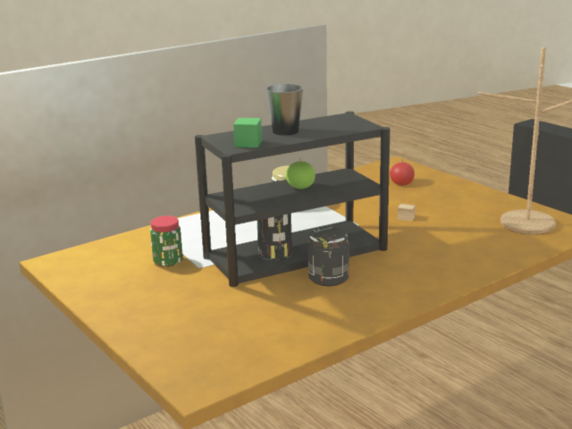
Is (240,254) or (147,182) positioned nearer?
(240,254)

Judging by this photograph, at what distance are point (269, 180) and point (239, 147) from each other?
0.996 m

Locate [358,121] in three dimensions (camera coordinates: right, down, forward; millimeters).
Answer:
(158, -201, 1783)

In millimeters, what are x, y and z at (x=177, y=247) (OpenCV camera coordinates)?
(-235, 70, 1776)

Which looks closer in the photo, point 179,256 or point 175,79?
point 179,256

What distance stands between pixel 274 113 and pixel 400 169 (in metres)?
0.603

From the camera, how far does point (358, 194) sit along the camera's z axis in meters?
1.759

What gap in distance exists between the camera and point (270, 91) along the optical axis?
166.8 centimetres

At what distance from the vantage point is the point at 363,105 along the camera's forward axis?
5918 millimetres

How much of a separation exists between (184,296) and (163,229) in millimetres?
172

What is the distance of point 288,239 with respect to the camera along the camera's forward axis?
1749 millimetres

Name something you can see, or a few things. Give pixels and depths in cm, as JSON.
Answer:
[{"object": "jar", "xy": [328, 256], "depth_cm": 164.9}, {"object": "cup", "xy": [284, 107], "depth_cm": 167.2}]

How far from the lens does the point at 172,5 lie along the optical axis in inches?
202.19

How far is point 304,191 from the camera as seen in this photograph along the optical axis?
5.798 ft

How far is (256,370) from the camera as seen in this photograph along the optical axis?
1.399 metres

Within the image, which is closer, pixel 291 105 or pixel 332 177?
pixel 291 105

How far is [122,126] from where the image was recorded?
226.2 cm

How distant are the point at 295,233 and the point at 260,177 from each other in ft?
2.429
